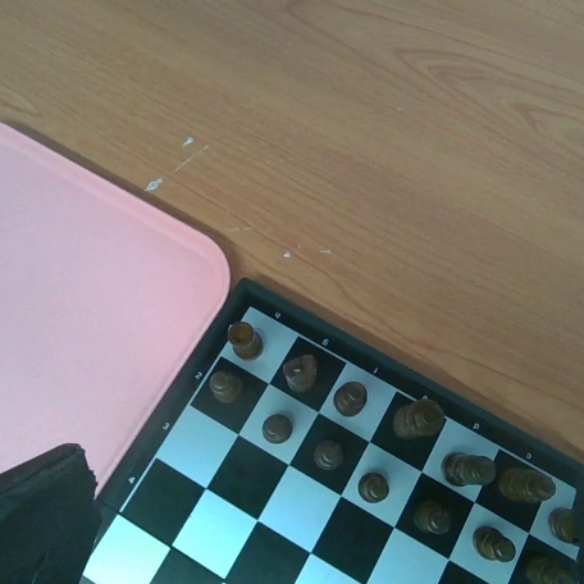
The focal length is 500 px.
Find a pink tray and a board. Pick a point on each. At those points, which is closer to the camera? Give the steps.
Pink tray: at (71, 297), depth ≈ 30.2 cm
Board: at (224, 524), depth ≈ 25.7 cm
Depths: 25.7 < 30.2
Closer to the camera: board
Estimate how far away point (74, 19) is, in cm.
36.3
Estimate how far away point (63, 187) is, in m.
0.32
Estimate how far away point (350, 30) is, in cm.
36.9
